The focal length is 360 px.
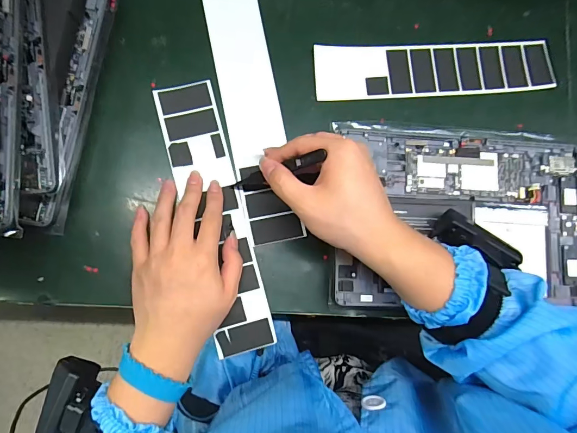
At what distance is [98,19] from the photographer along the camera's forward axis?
328 mm

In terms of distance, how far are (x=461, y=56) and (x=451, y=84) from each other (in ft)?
0.112

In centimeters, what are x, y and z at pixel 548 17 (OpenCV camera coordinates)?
(29.0, -22.2, 42.3)

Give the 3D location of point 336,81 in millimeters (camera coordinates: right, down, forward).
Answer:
(49, -141, 381)

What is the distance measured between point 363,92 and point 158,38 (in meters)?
0.219

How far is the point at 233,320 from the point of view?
34.5 centimetres

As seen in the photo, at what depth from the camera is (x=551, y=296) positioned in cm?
37.6

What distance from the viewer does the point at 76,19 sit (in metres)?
0.318

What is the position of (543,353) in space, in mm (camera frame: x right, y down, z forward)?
(183, 99, 271)

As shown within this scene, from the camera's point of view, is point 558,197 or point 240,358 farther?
point 240,358

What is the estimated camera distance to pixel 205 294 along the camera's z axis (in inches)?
11.87

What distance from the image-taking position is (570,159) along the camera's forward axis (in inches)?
15.15

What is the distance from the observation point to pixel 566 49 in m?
0.428

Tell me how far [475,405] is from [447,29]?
37.5cm

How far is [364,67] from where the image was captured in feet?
1.275

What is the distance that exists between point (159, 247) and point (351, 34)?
0.302 metres

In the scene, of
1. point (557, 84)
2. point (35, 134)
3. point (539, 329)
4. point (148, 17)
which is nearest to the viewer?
point (539, 329)

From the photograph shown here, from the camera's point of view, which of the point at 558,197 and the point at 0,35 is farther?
the point at 558,197

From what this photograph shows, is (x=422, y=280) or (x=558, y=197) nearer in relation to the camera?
(x=422, y=280)

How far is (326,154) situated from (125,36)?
24.8cm

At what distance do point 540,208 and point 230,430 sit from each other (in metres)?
0.356

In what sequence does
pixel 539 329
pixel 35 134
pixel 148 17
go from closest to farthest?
1. pixel 539 329
2. pixel 35 134
3. pixel 148 17

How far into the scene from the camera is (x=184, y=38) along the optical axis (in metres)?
0.366
